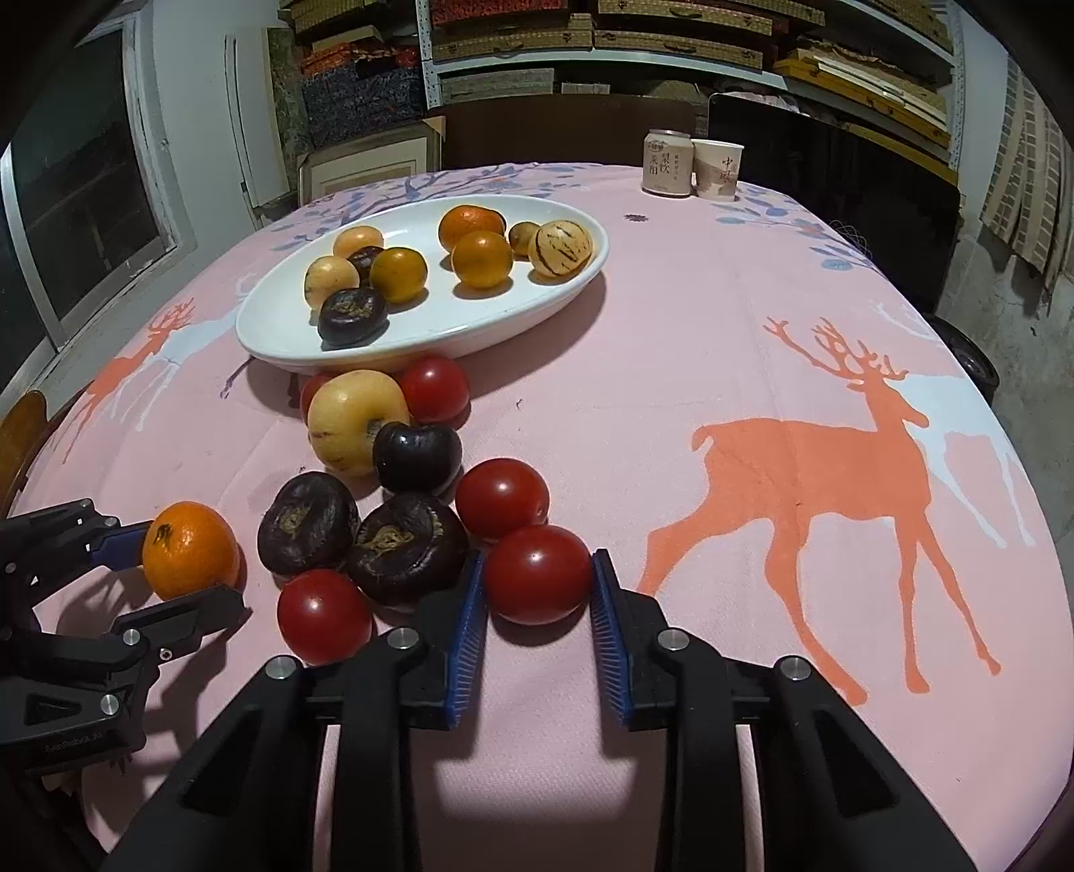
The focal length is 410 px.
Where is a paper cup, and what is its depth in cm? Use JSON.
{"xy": [717, 161], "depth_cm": 38.7}
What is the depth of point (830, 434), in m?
0.164
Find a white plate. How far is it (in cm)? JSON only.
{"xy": [468, 325], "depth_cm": 16.7}
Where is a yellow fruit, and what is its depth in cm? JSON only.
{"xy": [482, 258], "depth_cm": 22.3}
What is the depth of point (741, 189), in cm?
48.3
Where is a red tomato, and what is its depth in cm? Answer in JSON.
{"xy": [538, 570], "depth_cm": 10.6}
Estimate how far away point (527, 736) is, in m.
0.097
